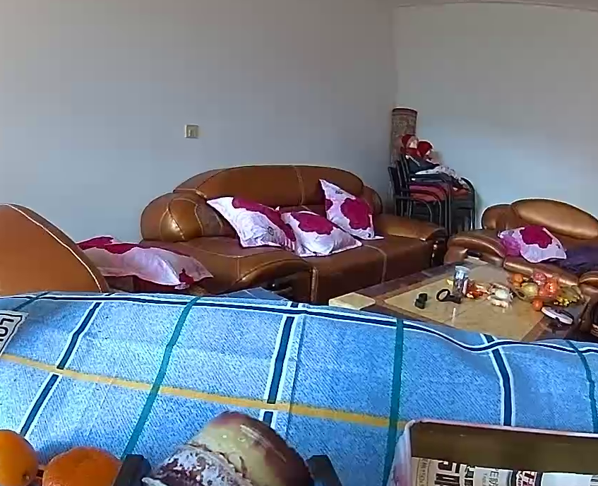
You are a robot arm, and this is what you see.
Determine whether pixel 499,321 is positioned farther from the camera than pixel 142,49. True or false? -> False.
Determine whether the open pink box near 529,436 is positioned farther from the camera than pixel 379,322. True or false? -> False.
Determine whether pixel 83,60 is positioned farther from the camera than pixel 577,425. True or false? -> True.
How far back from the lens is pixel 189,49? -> 2.56 metres.
